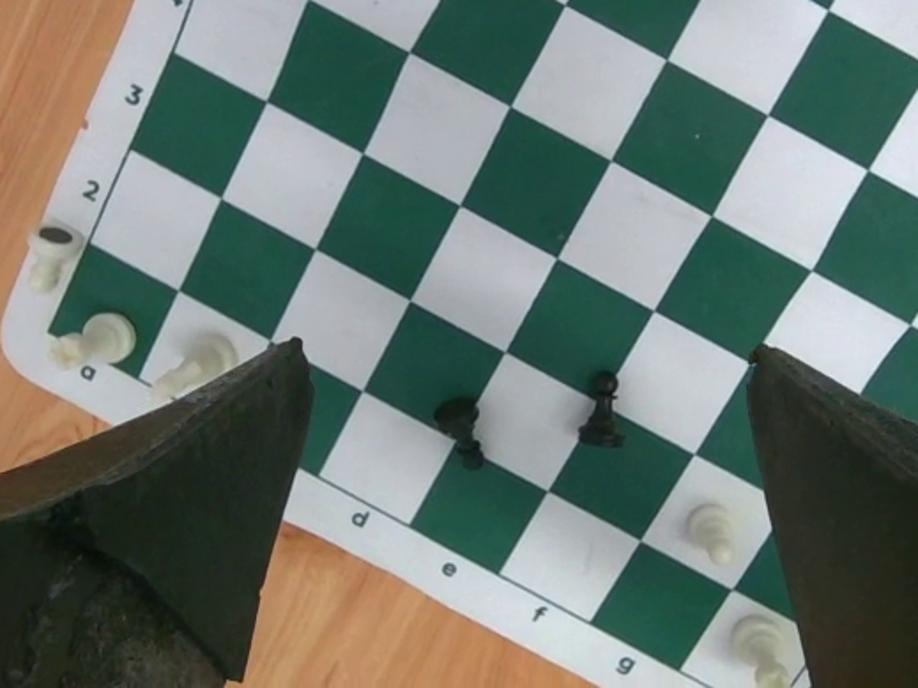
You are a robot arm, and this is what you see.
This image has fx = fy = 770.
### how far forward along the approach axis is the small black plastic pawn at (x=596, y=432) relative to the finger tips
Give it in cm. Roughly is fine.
4

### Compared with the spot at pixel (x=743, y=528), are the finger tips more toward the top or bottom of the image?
top

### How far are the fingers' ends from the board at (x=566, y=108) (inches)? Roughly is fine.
5

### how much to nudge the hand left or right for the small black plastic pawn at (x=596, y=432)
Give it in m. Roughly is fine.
0.02 right

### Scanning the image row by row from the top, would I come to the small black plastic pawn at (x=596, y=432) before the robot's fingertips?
no

